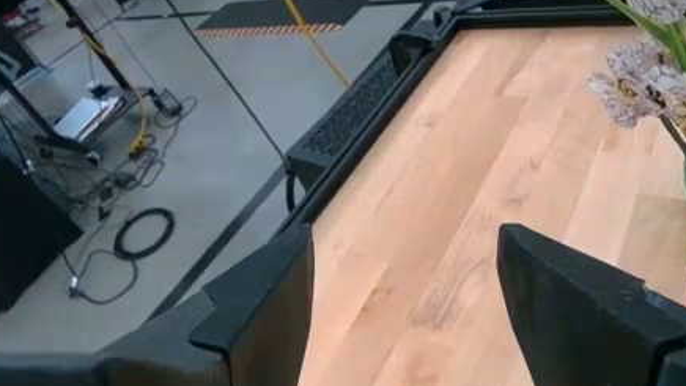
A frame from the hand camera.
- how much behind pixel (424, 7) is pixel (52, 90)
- 2.6 feet
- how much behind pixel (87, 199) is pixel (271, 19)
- 2.8 feet
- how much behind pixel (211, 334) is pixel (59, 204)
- 8.2 feet
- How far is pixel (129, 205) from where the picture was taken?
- 8.4 feet
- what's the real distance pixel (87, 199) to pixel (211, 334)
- 9.8 feet
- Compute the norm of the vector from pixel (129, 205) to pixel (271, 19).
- 5.7 feet
